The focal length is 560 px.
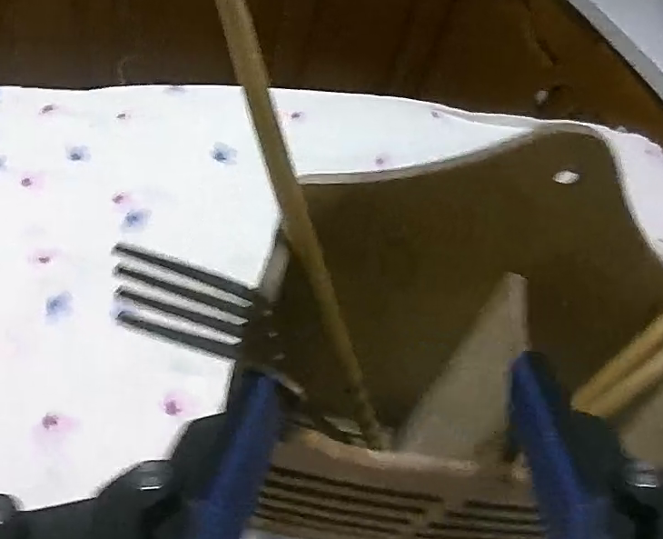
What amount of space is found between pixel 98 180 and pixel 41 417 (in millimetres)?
150

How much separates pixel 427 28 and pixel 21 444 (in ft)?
3.80

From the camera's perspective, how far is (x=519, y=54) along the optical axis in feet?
2.91

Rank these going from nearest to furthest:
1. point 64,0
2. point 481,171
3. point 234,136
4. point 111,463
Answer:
point 481,171, point 111,463, point 234,136, point 64,0

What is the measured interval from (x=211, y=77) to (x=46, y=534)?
46.89 inches

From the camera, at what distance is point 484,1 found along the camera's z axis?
3.274 feet

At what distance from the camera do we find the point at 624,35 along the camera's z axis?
0.62 metres

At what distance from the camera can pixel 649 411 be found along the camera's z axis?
0.523 feet

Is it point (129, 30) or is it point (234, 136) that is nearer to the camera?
point (234, 136)

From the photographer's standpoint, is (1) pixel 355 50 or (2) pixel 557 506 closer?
(2) pixel 557 506

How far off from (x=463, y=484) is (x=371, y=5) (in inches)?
43.55

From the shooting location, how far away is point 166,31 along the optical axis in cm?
103.8

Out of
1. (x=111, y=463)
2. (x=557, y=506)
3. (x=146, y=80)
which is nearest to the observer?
(x=557, y=506)

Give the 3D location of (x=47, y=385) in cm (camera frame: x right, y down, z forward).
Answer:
(-13.5, 5.6, 23.7)

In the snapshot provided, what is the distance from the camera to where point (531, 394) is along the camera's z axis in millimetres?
101

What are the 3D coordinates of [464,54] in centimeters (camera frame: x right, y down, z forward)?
(27.2, -44.7, 108.2)

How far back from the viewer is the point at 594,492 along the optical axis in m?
0.07

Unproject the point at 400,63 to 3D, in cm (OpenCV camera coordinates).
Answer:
(15.3, -46.8, 121.0)

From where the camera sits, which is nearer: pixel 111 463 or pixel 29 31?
pixel 111 463

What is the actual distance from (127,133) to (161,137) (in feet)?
0.08

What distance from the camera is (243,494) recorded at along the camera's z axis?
0.09 m

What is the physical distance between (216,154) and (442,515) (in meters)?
0.26

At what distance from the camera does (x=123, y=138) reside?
340 mm
